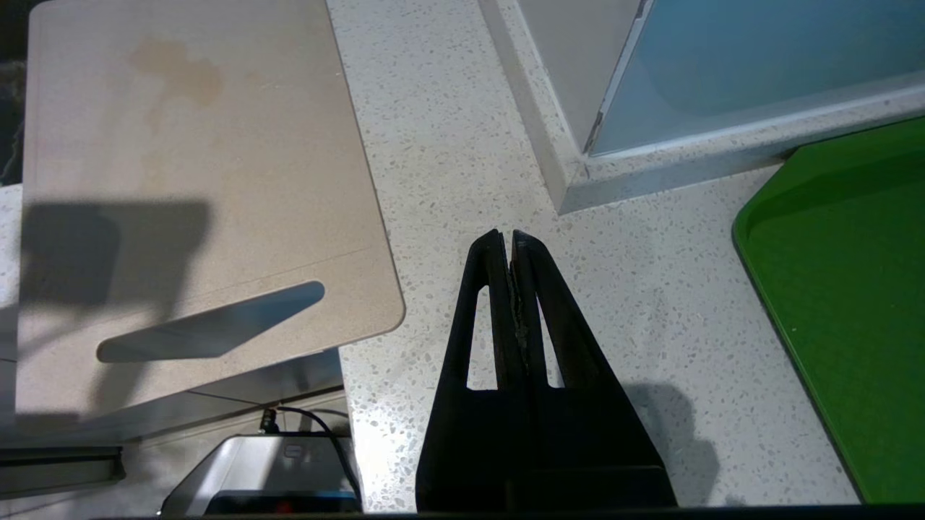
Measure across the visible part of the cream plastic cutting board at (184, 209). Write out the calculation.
True size ~ 26.8 cm
Edges: (24, 209), (378, 209)
Size in the image = 378 - 24 = 354 px
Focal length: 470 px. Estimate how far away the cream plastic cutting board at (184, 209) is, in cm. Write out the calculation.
Distance = focal length * true size / size in the image = 470 * 26.8 / 354 = 35.6 cm
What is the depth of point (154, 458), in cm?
106.6
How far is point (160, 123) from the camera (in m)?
0.370
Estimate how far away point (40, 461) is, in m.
0.883
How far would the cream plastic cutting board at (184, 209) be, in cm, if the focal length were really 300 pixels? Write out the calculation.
Distance = focal length * true size / size in the image = 300 * 26.8 / 354 = 22.7 cm
